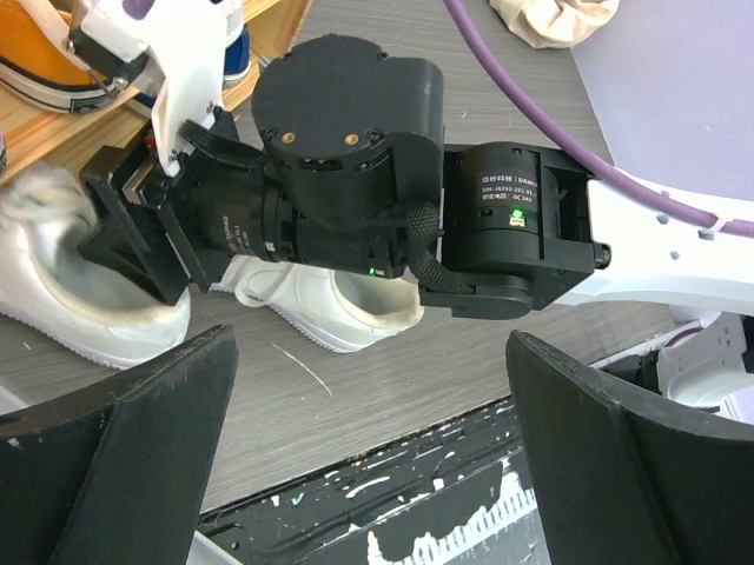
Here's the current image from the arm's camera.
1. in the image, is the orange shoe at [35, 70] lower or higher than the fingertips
higher
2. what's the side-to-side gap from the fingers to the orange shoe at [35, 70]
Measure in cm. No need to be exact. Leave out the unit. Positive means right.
-18
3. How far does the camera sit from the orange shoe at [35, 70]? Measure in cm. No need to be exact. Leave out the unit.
24
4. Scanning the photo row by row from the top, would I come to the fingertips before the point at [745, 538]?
yes
